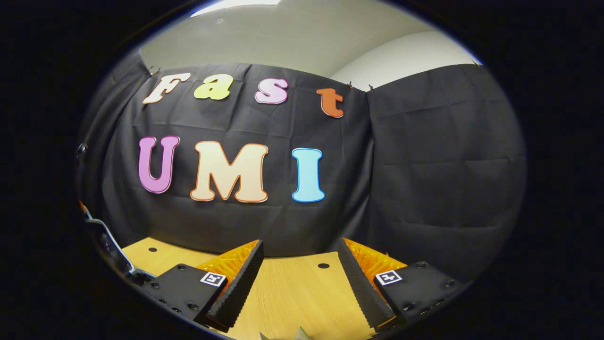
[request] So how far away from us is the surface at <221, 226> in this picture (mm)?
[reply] Approx. 166 mm
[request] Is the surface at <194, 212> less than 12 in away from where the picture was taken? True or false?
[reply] True
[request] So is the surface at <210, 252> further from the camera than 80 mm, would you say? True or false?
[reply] True
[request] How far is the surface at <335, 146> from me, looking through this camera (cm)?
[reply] Approx. 23.7 cm
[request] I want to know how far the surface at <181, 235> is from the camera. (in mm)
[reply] Approx. 146 mm
